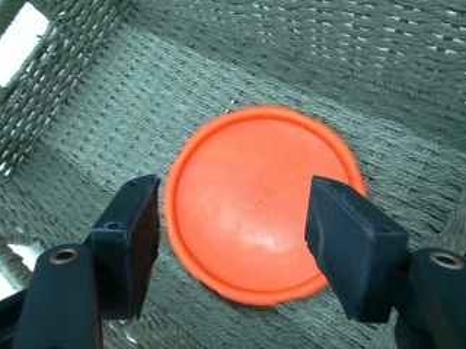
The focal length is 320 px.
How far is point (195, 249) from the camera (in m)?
0.247
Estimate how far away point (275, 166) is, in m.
0.249
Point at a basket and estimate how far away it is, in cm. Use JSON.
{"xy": [25, 149], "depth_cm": 35.4}
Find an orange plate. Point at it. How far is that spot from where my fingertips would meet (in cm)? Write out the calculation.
Where the fingertips would meet: pixel (227, 192), depth ≈ 11.2 cm
Orange plate: pixel (248, 163), depth ≈ 25.7 cm
Forward = object depth - fingertip depth = 25.7 - 11.2 = 14.5 cm
Right of the fingertips ≈ 2.9 cm
Down from the fingertips ≈ -1.5 cm
Distance = sqrt(forward^2 + right^2 + down^2) = sqrt(14.5^2 + 2.9^2 + (-1.5)^2) = 14.9 cm
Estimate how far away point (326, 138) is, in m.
0.234
